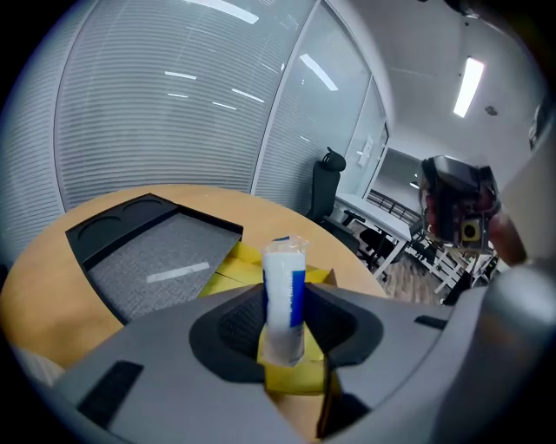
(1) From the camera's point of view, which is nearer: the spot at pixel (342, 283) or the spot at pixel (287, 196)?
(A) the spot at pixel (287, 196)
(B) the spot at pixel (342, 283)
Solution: B
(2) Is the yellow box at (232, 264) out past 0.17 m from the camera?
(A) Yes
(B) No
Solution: A
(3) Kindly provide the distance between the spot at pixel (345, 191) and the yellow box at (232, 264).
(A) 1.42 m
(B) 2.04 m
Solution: B
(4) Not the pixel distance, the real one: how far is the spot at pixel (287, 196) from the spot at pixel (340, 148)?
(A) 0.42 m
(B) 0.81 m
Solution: B
